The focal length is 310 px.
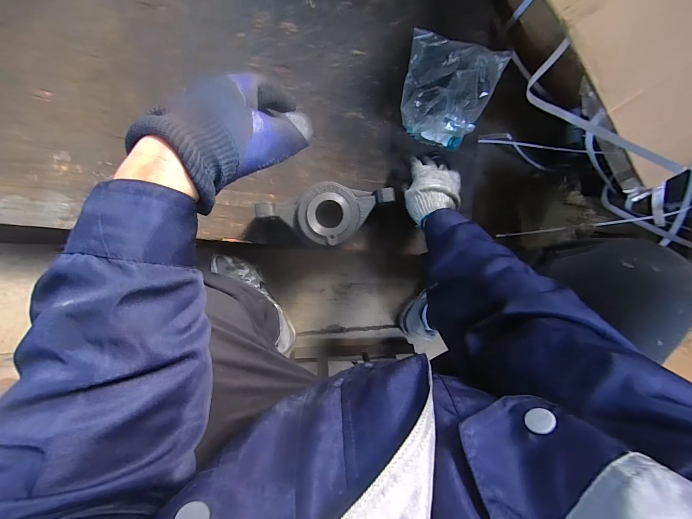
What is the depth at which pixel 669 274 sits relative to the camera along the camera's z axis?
0.296m

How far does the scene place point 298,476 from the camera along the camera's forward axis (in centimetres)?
18.5

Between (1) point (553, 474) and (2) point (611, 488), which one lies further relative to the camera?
(1) point (553, 474)

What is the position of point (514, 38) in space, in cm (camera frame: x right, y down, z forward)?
(36.9, -48.5, 68.7)

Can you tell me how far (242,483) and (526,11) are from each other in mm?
898

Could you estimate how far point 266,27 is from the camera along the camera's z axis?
0.575 metres

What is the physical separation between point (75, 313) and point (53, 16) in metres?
0.646

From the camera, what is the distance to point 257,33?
0.573 meters

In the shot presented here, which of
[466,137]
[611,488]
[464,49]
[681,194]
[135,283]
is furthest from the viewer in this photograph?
[681,194]

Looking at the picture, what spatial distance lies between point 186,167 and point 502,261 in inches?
12.95

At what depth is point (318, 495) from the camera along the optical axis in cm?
17.6

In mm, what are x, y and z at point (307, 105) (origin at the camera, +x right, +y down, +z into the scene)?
(-73, -289, 588)

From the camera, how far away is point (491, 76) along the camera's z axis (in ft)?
1.883

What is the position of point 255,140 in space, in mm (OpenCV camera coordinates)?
(-64, -84, 222)

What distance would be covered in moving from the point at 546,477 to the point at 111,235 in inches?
10.19

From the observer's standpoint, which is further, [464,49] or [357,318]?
[357,318]

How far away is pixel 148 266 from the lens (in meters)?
0.182

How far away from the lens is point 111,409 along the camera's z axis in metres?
0.178

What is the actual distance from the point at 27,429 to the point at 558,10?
633 mm

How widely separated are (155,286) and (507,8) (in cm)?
85.2

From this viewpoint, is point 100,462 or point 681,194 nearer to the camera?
point 100,462

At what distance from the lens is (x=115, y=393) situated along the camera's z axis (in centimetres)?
18.1

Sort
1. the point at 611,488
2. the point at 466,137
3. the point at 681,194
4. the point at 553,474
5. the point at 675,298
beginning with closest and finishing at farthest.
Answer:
the point at 611,488 → the point at 553,474 → the point at 675,298 → the point at 466,137 → the point at 681,194
